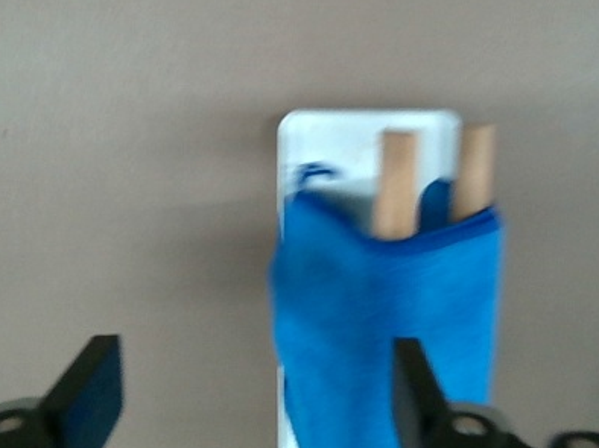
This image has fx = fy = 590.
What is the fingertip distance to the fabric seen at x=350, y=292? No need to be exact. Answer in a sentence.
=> It measures 4 in.
